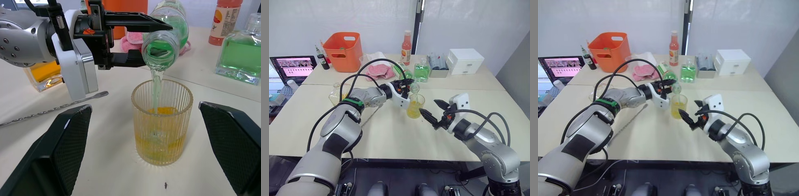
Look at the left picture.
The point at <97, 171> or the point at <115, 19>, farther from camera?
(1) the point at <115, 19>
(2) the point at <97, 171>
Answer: 2
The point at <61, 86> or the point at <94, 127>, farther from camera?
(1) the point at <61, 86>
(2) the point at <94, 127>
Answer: 1
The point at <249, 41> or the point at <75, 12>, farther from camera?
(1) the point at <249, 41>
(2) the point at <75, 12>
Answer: 1
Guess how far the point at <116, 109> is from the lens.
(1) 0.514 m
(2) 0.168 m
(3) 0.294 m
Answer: 3
